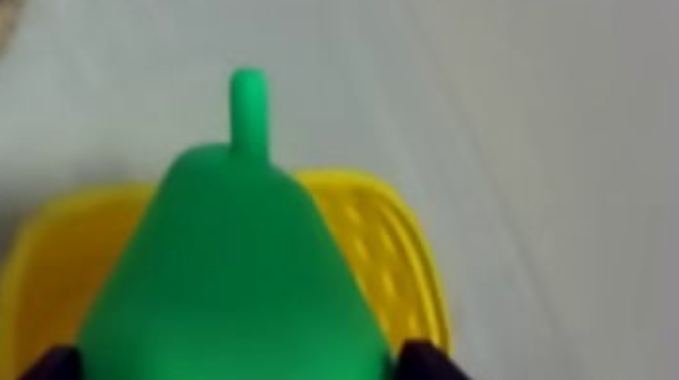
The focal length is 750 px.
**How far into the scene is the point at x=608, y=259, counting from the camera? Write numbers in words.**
Fifty centimetres

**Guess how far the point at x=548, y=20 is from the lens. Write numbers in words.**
Forty-five centimetres

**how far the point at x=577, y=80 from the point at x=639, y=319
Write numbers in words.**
Eighteen centimetres

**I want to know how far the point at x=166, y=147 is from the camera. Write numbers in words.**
Forty centimetres

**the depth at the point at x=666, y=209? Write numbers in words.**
Forty-five centimetres

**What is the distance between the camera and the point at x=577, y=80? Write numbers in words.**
Forty-five centimetres

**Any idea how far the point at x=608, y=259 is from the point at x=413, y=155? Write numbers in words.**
Sixteen centimetres

